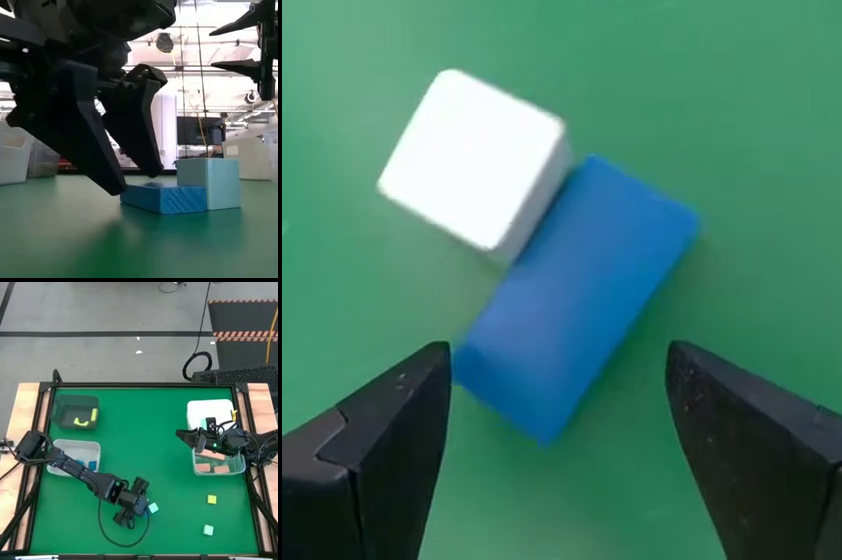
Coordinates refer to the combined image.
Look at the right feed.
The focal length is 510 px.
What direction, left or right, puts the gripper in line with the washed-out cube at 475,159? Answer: left
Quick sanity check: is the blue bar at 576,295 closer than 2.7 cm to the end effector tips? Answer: Yep
